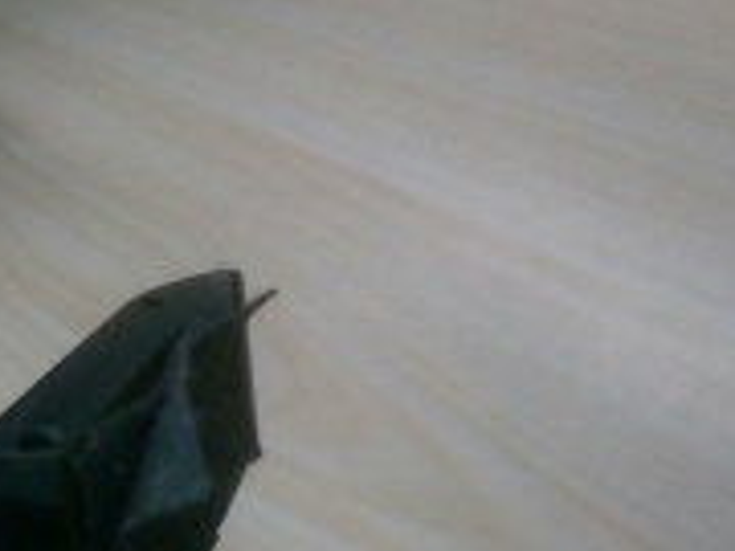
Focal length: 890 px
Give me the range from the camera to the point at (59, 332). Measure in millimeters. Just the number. 212
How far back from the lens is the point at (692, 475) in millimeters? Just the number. 136
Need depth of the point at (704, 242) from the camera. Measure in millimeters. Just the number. 154
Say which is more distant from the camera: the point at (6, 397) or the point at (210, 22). point at (210, 22)
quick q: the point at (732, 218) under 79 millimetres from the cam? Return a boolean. false
